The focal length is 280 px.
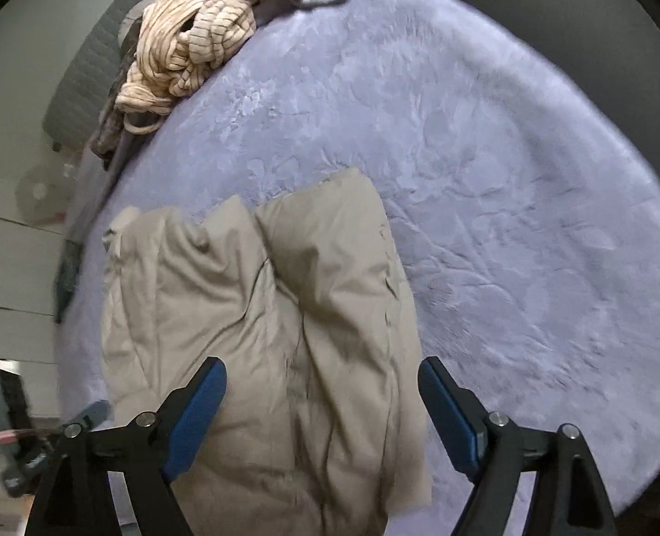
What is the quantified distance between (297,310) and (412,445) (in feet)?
0.331

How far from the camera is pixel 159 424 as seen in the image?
6.2 cm

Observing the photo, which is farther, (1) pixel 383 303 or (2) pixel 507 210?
(2) pixel 507 210

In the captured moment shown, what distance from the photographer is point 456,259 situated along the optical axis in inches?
7.06

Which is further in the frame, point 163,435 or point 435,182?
point 435,182

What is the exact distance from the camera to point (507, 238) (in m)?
0.162

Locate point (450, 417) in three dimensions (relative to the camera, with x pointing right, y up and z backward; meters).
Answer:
(0.039, -0.047, -0.075)

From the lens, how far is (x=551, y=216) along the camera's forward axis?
0.472 ft

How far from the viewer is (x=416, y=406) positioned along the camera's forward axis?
12.2cm

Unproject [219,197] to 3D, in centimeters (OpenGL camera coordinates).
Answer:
(-13.5, 8.8, -32.1)

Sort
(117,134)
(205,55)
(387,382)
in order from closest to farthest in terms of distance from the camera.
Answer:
(387,382), (205,55), (117,134)

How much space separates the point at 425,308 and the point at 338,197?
3.71 inches

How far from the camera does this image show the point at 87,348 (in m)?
0.498

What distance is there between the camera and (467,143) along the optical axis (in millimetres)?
187

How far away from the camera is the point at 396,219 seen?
0.208 m

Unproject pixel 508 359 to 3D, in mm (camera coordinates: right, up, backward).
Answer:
(113, -56, -145)

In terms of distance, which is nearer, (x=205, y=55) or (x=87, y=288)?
(x=205, y=55)

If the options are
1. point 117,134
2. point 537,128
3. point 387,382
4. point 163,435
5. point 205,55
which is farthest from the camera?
point 117,134

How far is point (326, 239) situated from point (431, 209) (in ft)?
0.310

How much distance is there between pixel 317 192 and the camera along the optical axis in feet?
0.544

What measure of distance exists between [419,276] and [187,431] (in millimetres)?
168

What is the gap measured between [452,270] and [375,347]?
0.089 m

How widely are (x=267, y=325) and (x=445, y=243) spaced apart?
13.1 centimetres
